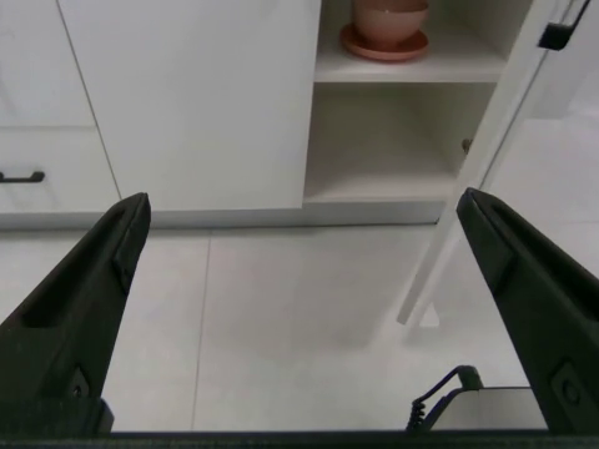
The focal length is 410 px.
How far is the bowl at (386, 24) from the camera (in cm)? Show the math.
Real size ≈ 12.1 cm
Edges: (355, 24), (421, 24)
Size in the image = 421 − 355 = 66 px
Depth = focal length × real size / size in the image = 410 × 12.1 / 66 = 75.2 cm
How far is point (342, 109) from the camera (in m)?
1.15
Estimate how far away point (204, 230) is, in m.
0.99
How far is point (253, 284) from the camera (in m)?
0.90
